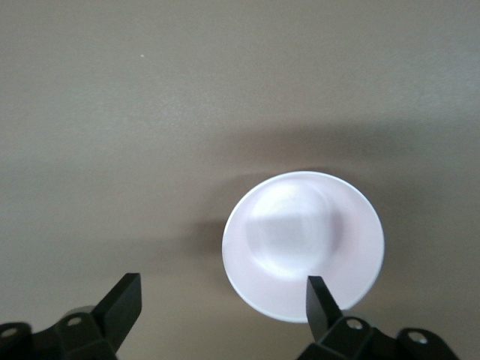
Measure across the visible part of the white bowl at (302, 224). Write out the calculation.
Actual size ≈ 12.6 cm
Edge pixels: (226, 270), (379, 220)
Size in pixels = √((379 - 226)² + (270 - 220)²) = 161 px
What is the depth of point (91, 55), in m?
0.25
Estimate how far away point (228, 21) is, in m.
0.24
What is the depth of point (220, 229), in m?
0.27
